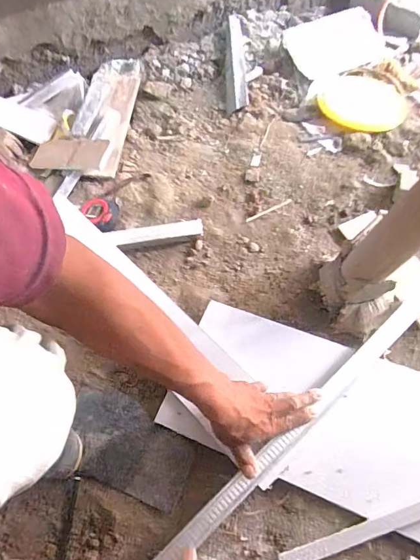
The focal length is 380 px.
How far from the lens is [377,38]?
46.19 inches

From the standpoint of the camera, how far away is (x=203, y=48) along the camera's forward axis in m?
1.107

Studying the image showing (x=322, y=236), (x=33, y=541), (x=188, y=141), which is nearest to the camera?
(x=33, y=541)

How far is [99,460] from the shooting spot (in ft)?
1.722

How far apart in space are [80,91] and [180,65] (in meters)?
0.280

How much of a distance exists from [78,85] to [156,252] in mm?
524

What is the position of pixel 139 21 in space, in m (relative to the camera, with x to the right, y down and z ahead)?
(-0.186, -0.656, 1.045)

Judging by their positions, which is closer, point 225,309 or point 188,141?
point 225,309

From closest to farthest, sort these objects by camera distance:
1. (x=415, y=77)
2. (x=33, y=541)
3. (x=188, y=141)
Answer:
1. (x=33, y=541)
2. (x=188, y=141)
3. (x=415, y=77)

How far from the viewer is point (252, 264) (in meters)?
0.725

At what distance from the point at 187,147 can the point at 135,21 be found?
0.399m

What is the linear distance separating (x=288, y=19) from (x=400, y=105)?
0.478 m

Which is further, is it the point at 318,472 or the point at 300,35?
the point at 300,35

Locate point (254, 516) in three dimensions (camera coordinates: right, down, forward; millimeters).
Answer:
(58, 317, 488)

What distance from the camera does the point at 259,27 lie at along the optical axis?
1188 mm

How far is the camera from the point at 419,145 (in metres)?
0.910

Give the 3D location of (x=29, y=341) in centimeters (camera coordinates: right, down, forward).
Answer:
(-12.3, 4.3, 24.9)

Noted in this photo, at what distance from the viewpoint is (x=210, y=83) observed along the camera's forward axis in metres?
1.037

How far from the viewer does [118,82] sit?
3.219 ft

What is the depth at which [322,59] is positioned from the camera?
1.135 metres

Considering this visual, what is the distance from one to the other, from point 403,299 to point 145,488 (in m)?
0.491

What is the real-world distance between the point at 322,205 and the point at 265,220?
0.121 m

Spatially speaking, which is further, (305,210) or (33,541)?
(305,210)
